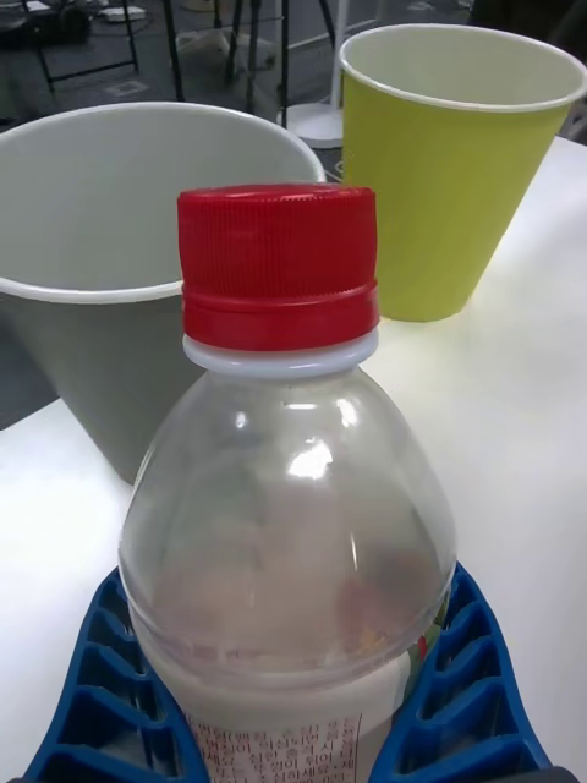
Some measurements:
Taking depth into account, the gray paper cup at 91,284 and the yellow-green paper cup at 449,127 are 30.0 cm apart.
